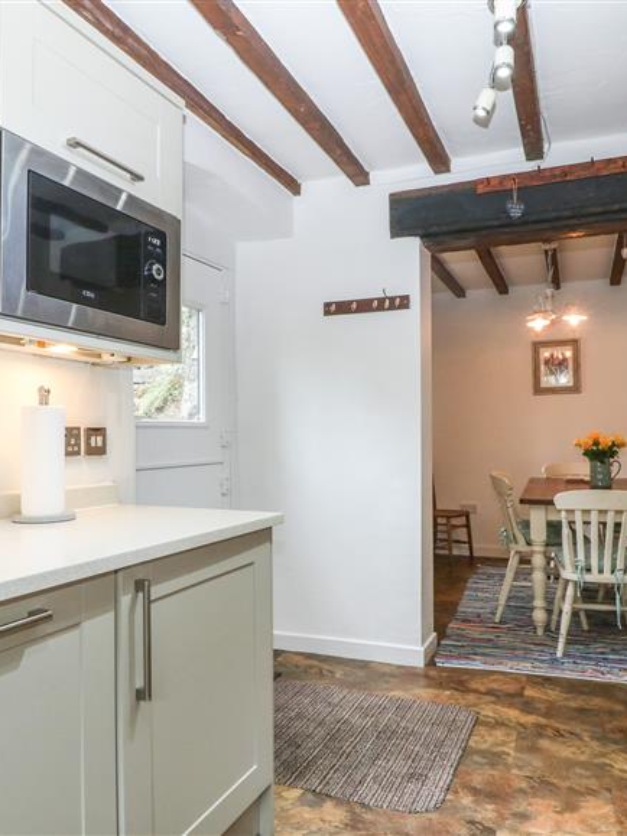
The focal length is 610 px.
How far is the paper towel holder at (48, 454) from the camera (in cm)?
167.6
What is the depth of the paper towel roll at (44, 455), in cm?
167.6
